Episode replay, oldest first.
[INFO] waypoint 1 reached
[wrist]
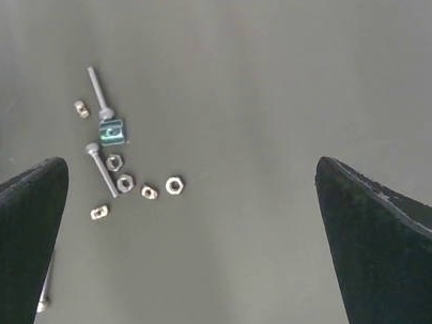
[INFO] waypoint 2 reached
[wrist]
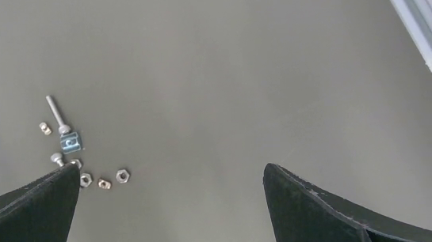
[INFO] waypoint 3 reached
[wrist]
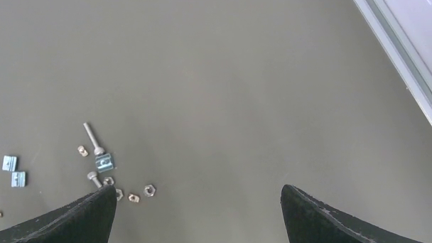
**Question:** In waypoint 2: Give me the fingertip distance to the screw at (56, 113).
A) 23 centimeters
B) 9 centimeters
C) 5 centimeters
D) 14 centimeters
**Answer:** A)

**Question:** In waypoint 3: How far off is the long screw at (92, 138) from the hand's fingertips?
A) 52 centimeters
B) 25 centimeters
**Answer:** B)

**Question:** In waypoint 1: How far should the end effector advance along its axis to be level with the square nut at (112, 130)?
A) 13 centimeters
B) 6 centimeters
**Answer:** A)

